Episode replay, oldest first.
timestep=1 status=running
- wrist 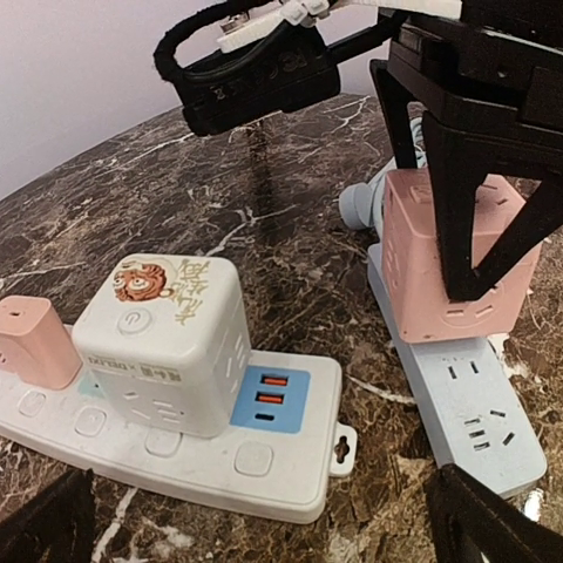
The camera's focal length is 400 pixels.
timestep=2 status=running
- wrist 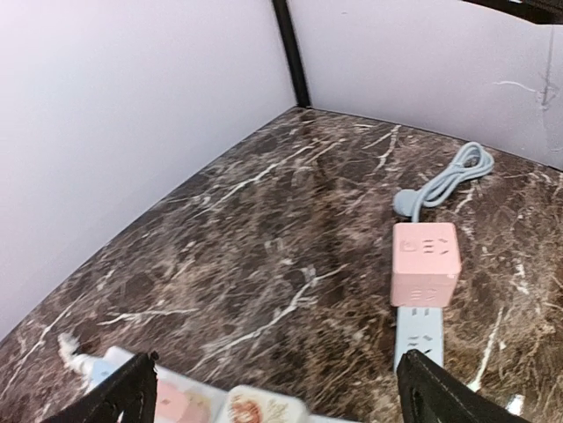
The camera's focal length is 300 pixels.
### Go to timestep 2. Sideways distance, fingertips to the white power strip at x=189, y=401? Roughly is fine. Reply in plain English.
Maybe 3 in left.

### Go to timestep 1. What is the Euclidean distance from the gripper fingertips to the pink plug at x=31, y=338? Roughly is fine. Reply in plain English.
Around 5 in, I'd say.

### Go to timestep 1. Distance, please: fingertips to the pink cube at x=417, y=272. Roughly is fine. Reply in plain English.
My estimate: 4 in.

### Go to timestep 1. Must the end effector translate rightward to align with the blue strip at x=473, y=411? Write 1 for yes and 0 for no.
1

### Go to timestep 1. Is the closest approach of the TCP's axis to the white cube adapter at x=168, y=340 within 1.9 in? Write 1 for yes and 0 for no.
1

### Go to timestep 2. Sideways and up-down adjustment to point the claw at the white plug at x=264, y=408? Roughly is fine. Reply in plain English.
Correction is 0 in left and 4 in down.

